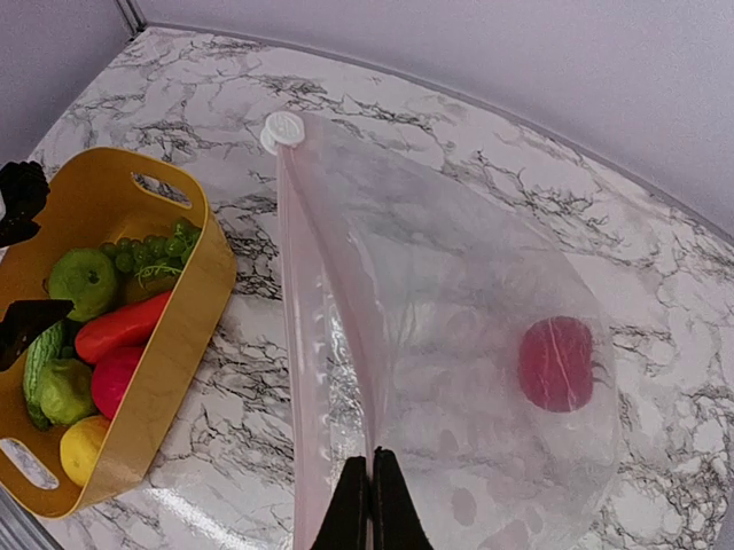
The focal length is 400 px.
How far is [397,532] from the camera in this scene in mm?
61

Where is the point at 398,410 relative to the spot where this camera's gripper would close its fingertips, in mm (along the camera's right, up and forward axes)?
(32, -61, 213)

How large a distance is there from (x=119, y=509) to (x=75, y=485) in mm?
66

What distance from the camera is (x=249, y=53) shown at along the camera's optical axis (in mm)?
512

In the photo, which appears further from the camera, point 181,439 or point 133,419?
point 181,439

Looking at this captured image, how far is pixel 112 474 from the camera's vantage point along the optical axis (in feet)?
0.777

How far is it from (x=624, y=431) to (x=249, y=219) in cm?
44.5

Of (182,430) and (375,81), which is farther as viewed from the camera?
(375,81)

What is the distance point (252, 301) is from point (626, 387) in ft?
1.263

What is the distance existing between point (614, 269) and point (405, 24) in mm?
378

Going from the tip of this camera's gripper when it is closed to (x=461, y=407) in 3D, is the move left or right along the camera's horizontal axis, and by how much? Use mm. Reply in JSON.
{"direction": "right", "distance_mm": 88}

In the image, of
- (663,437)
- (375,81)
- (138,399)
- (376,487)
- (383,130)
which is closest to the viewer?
(376,487)

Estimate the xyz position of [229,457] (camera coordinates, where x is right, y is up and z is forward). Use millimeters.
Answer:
(-115, -168, 319)

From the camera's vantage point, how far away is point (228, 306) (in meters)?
0.371

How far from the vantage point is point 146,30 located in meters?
0.574

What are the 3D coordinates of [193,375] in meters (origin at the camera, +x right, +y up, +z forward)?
(-0.151, -0.095, 0.334)

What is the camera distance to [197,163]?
439 mm

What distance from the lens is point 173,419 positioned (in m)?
0.332

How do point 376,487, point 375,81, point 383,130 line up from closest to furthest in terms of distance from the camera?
point 376,487, point 383,130, point 375,81

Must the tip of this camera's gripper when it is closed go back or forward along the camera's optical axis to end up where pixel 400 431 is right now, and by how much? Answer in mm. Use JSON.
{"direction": "forward", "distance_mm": 206}

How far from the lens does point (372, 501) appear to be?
77 millimetres

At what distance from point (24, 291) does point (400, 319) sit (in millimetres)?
381

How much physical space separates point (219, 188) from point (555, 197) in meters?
0.379

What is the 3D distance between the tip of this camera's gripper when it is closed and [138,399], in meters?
0.220

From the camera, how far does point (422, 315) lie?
0.343 m

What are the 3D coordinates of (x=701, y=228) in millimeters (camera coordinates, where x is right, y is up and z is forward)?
(453, 57, 381)
